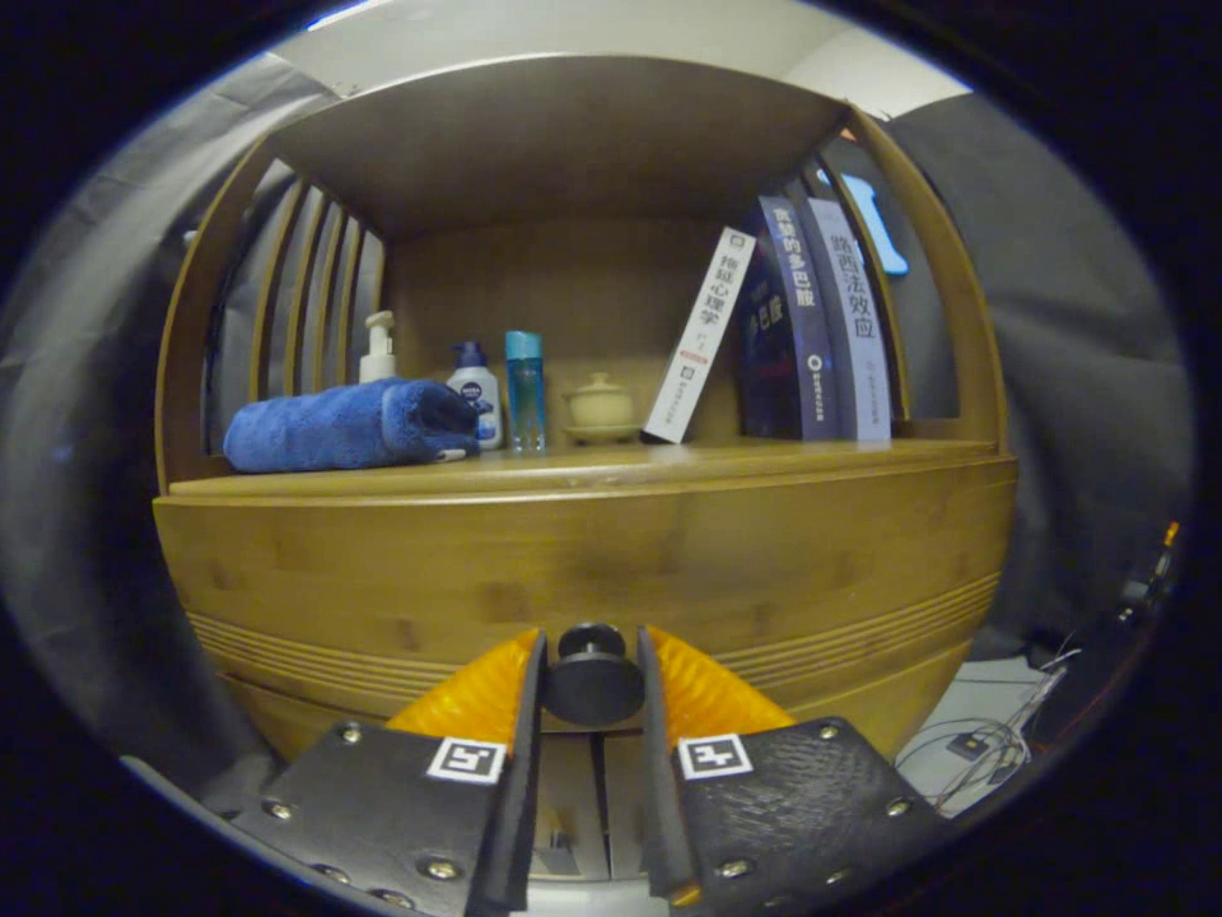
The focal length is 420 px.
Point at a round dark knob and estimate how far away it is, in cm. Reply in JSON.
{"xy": [593, 678], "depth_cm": 11.5}
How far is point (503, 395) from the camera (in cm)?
49.6
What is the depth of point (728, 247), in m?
0.33
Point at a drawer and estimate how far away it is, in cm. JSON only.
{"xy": [587, 573], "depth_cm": 15.5}
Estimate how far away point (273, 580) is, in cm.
15.0
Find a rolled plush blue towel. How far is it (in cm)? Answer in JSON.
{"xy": [345, 427], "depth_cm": 21.3}
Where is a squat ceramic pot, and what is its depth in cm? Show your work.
Pixel: (601, 408)
Opposite edges: (567, 408), (633, 408)
Span in the image = 633 - 567 = 66 px
Physical span: about 6.6 cm
Depth = focal length * physical span / span in the image = 420 * 6.6 / 66 = 42.0 cm
